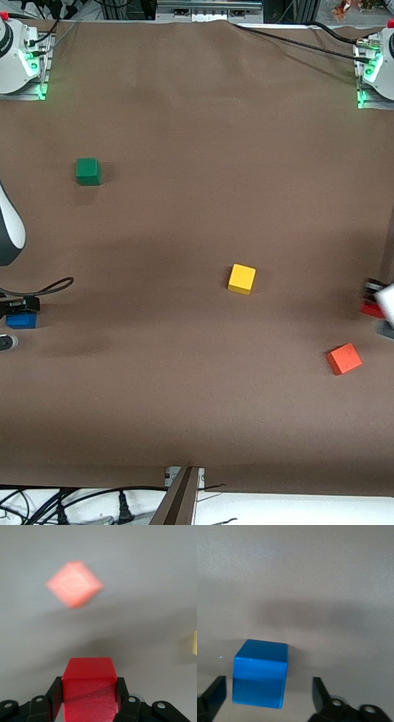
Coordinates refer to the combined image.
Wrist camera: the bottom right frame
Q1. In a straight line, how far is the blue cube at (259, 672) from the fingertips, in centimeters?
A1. 3.0 centimeters.

